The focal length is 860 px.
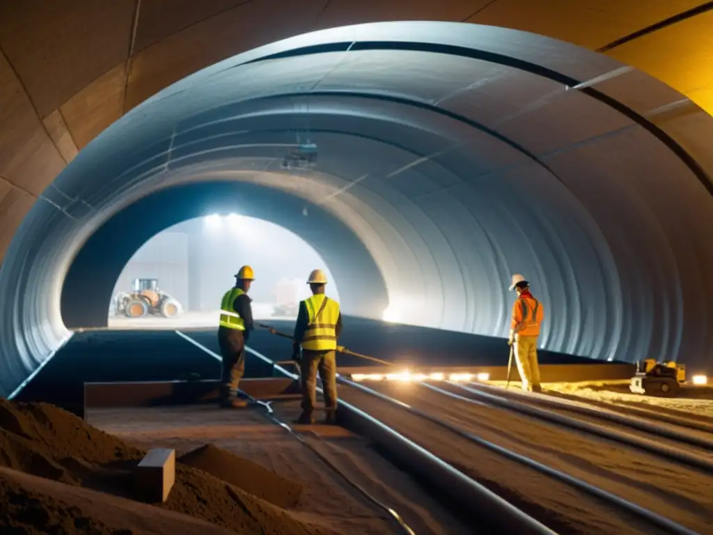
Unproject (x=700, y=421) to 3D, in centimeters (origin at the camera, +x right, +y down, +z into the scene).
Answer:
(380, 169, 950)

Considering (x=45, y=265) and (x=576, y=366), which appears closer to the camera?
(x=576, y=366)

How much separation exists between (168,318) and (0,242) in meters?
29.4

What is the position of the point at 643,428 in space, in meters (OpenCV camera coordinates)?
(2.94, 1.65, 8.84)

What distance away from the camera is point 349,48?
11.2 metres

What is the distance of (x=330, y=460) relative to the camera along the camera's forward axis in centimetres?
817

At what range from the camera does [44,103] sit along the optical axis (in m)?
6.35

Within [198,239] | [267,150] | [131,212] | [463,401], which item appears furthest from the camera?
[198,239]

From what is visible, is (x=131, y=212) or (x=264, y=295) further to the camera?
(x=264, y=295)

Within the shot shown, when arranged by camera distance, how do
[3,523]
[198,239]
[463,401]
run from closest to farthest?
1. [3,523]
2. [463,401]
3. [198,239]

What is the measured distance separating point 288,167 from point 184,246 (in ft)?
91.1

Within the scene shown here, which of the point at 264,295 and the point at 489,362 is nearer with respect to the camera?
the point at 489,362

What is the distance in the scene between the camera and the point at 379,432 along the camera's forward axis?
29.7 feet

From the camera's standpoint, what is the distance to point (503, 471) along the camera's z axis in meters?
7.20

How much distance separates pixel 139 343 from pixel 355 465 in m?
13.7

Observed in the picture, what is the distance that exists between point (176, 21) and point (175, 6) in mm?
303

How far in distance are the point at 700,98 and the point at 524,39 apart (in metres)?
2.13

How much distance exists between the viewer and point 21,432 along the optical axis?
567cm

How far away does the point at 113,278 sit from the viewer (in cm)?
2453

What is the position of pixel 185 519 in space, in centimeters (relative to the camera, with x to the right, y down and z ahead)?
(-91, 133, 457)

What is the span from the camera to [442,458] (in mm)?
7723

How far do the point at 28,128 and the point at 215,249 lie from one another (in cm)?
4374

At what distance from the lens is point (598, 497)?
20.7ft
